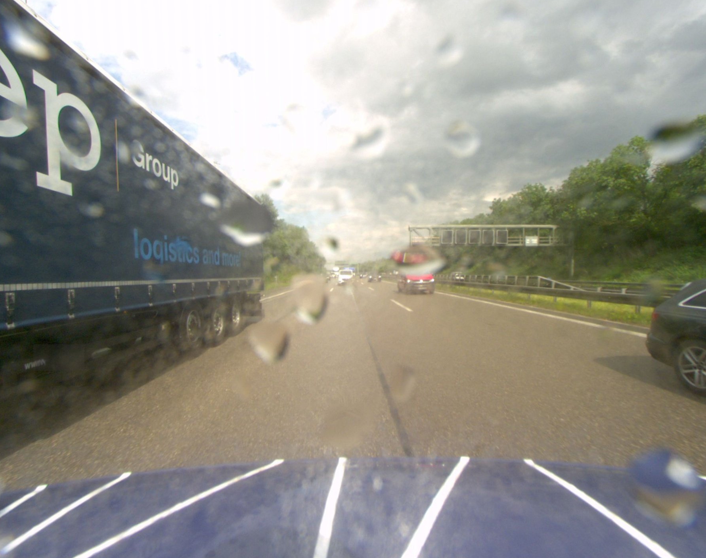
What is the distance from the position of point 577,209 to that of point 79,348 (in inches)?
2267

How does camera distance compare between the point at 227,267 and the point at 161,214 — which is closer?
the point at 161,214

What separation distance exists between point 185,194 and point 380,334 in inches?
229

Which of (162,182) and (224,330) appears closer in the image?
(162,182)

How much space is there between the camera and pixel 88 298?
3.82 m

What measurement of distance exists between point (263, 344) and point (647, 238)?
55911 mm

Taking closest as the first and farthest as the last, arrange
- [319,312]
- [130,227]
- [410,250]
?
[130,227] → [319,312] → [410,250]

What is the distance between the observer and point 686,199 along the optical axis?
124 feet

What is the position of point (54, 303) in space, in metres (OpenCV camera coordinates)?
(-2.86, 0.23, 3.35)

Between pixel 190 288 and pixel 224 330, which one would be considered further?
pixel 224 330

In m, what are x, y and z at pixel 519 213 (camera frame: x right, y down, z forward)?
(30.96, -12.12, 68.47)

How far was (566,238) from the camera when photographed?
52.8m

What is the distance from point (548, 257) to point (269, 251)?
5489 cm

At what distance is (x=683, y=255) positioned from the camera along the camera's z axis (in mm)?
39197

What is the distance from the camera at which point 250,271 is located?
10.5m

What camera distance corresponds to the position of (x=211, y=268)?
747 centimetres

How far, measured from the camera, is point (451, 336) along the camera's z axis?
913 cm

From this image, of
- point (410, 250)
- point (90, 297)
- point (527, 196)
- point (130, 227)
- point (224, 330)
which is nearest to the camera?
point (90, 297)

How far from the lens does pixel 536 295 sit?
14915 mm

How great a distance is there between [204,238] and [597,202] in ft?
172

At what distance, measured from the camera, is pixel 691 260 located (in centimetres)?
3789

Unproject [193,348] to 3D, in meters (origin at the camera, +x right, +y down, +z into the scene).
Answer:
(-3.01, 1.30, 6.68)

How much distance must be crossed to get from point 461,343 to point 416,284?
54.8 ft
